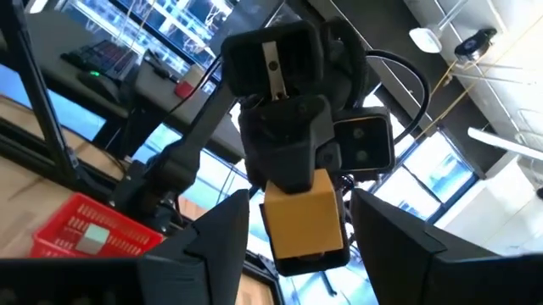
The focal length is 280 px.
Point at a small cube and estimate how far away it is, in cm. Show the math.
Location: (93, 241)
Endpoints: (83, 235), (103, 245)
Size in pixels = √((103 - 83)² + (245 - 235)²) = 22 px
True size ≈ 3.2 cm
Distance from the camera = focal length × true size / size in pixels = 280 × 3.2 / 22 = 40.7 cm
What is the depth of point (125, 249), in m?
0.465
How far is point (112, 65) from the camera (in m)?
0.910
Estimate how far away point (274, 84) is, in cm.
18.8
